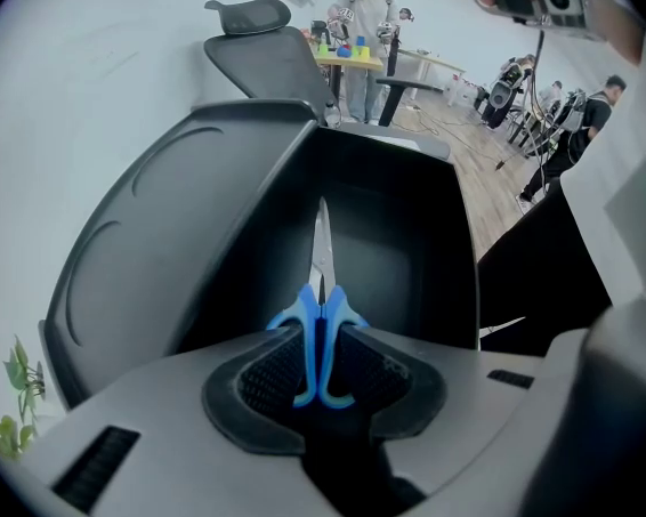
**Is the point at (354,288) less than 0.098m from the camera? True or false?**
false

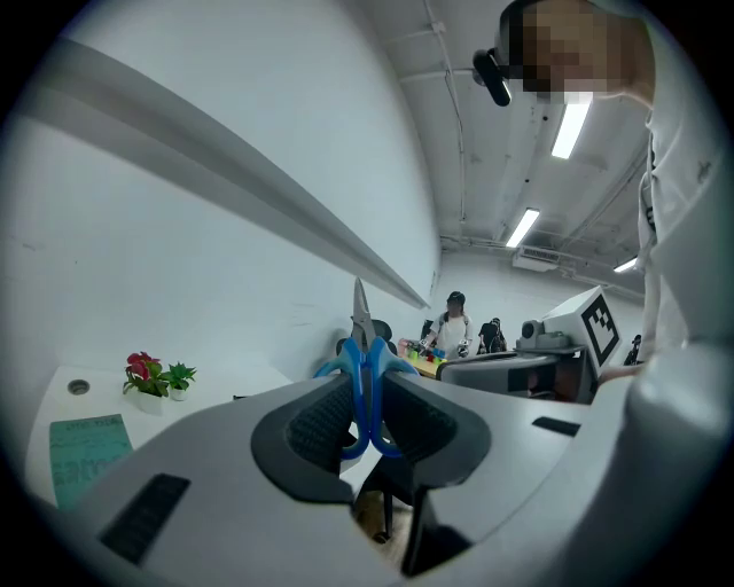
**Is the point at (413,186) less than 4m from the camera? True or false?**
true

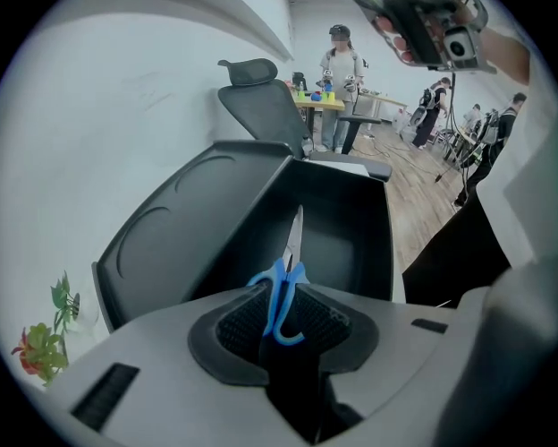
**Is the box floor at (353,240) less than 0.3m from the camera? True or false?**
true

